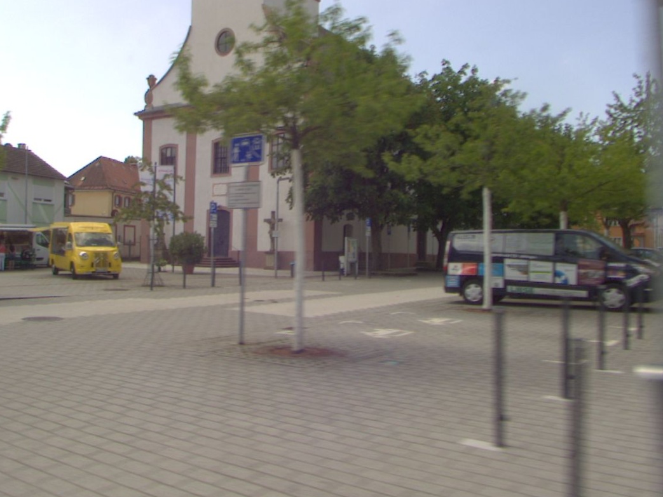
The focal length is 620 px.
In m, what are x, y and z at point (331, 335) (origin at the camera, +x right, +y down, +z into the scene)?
(-0.02, 1.49, 11.23)

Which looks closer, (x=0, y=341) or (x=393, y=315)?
(x=0, y=341)

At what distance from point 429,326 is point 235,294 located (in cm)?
880

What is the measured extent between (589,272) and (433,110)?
1978 cm

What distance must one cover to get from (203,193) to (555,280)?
32.1 metres

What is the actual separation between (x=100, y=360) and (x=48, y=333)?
270 centimetres

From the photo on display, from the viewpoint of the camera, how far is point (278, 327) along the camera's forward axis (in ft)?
40.4

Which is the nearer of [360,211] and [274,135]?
[274,135]

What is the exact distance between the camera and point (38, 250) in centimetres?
3557

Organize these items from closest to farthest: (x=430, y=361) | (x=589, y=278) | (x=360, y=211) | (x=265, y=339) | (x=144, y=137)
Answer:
(x=430, y=361) < (x=265, y=339) < (x=589, y=278) < (x=360, y=211) < (x=144, y=137)

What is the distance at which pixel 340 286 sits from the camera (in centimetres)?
2612

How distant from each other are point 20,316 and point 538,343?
32.5 feet

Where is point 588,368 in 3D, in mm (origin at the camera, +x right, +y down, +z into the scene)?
(3238, 1471, 8495)

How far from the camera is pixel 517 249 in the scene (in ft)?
56.0

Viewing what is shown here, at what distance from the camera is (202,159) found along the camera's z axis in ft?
147

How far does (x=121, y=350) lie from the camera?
8.87 meters

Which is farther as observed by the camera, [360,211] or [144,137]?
[144,137]

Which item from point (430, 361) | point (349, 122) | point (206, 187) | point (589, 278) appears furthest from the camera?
point (206, 187)

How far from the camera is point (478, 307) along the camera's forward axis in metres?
17.5

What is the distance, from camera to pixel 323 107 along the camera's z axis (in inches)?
319

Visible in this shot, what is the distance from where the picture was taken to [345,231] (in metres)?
43.6

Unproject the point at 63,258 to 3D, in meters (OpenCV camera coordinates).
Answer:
(-12.34, 0.45, 27.39)

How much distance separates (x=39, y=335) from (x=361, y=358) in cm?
539
